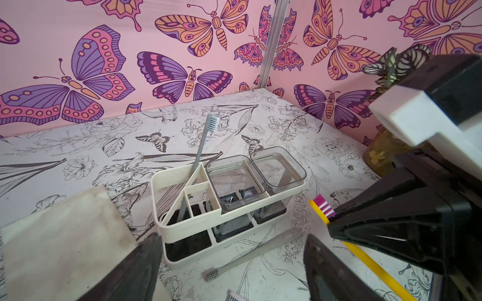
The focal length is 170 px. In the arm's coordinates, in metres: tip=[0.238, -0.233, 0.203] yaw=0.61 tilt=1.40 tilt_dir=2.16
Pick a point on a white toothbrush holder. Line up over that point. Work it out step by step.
White toothbrush holder: pixel (182, 228)
Going straight down, the gripper lands: below the image
Offset right in the image ≈ -0.043 m
Offset up in the image ≈ 0.052 m
Image right, in the arm's axes = (cos(yaw), sin(yaw)) = (cos(0.61), sin(0.61)) = (0.820, 0.573)
Image up, in the arm's axes = (-sin(yaw), cos(yaw)) = (-0.573, 0.820)
Move = offset right · image right + offset up · image up = -0.043 · (0.820, 0.573) + 0.052 · (-0.573, 0.820) = (-0.065, 0.018) m
New position = tip + move = (0.238, -0.233) + (-0.065, 0.018) = (0.173, -0.215) m
Length of the move = √((-0.065)² + 0.018²) = 0.067 m
Already lined up (within 0.02 m)? 0.067 ≥ 0.02, so no
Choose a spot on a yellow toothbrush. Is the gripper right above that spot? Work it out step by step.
Yellow toothbrush: pixel (375, 269)
Going straight down, the gripper lands: below the image
Offset right in the image ≈ 0.134 m
Offset up in the image ≈ 0.012 m
Image right, in the arm's axes = (cos(yaw), sin(yaw)) = (cos(0.61), sin(0.61)) = (0.820, 0.573)
Image up, in the arm's axes = (-sin(yaw), cos(yaw)) = (-0.573, 0.820)
Move = offset right · image right + offset up · image up = 0.134 · (0.820, 0.573) + 0.012 · (-0.573, 0.820) = (0.103, 0.087) m
New position = tip + move = (0.238, -0.233) + (0.103, 0.087) = (0.341, -0.146) m
Length of the move = √(0.103² + 0.087²) = 0.135 m
Lined up (within 0.02 m)? 0.135 ≥ 0.02, so no
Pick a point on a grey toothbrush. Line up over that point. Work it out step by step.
Grey toothbrush: pixel (201, 151)
Going straight down, the gripper lands: below the image
Offset right in the image ≈ -0.037 m
Offset up in the image ≈ 0.138 m
Image right, in the arm's axes = (cos(yaw), sin(yaw)) = (cos(0.61), sin(0.61)) = (0.820, 0.573)
Image up, in the arm's axes = (-sin(yaw), cos(yaw)) = (-0.573, 0.820)
Move = offset right · image right + offset up · image up = -0.037 · (0.820, 0.573) + 0.138 · (-0.573, 0.820) = (-0.109, 0.092) m
New position = tip + move = (0.238, -0.233) + (-0.109, 0.092) = (0.129, -0.141) m
Length of the move = √((-0.109)² + 0.092²) = 0.143 m
Already lined up (within 0.02 m)? 0.143 ≥ 0.02, so no
